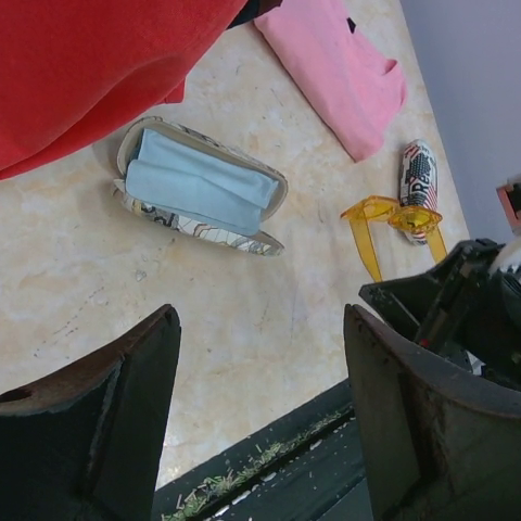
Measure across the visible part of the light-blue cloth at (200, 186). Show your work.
Physical span ≈ 13.0 cm
Edge pixels: (132, 160), (261, 210)
Span in the image = sqrt((261 - 132)^2 + (210 - 160)^2) = 138 px
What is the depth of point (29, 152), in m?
0.22
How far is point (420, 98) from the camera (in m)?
0.71
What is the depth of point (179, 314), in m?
0.36
